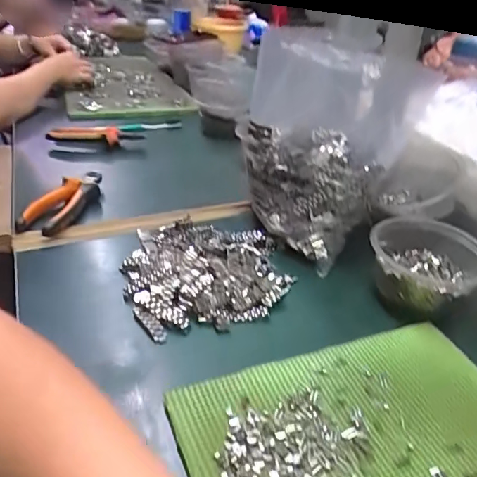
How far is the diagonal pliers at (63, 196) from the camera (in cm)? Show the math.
Edges: (18, 232), (95, 171)
True size across the view ≈ 12.5 cm
Apparent size = √((95 - 18)² + (232 - 171)²) = 98 px
Focal length ≈ 460 px
Distance = focal length × true size / apparent size = 460 × 12.5 / 98 = 58.7 cm
